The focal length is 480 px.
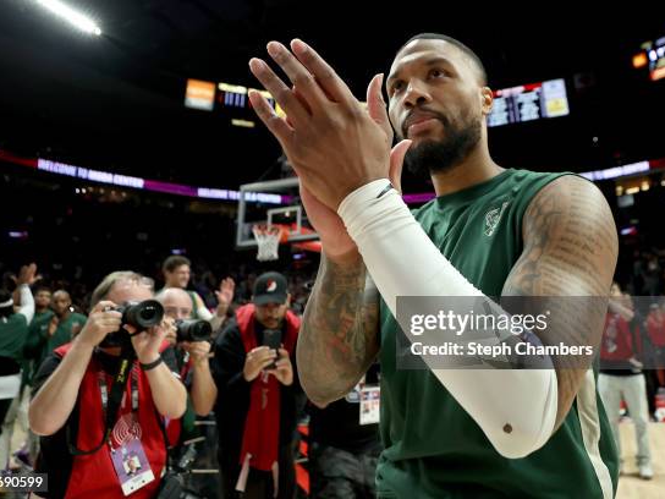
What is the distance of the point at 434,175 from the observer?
55.6 inches

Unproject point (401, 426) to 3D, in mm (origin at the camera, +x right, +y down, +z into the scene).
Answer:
(166, 424, 1148)

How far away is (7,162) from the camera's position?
53.2ft

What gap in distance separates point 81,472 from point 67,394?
35cm

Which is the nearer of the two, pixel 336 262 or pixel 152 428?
pixel 336 262

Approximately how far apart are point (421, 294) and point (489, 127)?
18.1m

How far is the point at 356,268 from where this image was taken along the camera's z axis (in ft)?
4.02

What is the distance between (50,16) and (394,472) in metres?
12.8

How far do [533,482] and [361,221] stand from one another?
62 cm

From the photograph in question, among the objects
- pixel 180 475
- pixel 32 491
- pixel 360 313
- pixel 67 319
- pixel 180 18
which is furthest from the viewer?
pixel 180 18

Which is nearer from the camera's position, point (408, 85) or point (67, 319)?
point (408, 85)

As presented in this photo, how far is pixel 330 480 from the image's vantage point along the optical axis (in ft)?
11.5

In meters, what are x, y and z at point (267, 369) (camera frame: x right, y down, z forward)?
(-0.46, 0.84, 3.33)

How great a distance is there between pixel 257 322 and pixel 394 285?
3004 millimetres

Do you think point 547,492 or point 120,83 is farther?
point 120,83

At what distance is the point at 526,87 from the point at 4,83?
16.4 metres

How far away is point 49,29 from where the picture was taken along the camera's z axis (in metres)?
12.8

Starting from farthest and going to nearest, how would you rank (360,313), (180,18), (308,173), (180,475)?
1. (180,18)
2. (180,475)
3. (360,313)
4. (308,173)

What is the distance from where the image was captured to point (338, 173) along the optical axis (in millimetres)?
782

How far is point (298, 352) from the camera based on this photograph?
135 centimetres

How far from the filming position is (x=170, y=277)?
5.22 m

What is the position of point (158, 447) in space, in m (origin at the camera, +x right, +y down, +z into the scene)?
(-0.87, 0.99, 2.38)

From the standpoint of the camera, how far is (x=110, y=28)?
13195 millimetres
